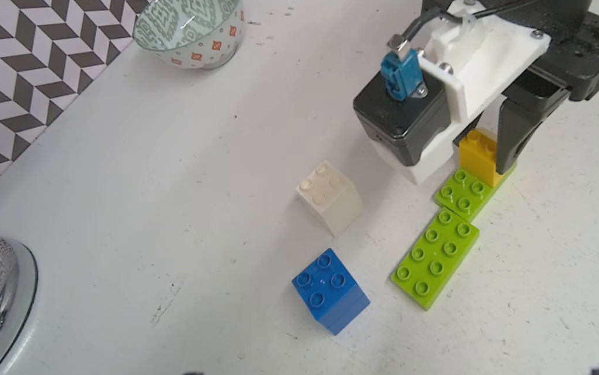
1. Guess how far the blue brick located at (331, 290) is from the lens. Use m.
0.244m
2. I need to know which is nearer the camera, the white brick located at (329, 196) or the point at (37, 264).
the white brick located at (329, 196)
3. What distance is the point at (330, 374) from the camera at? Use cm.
25.6cm
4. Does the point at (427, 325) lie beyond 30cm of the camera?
no
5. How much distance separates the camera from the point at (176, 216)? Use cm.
36.2cm
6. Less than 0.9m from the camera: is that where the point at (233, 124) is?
yes
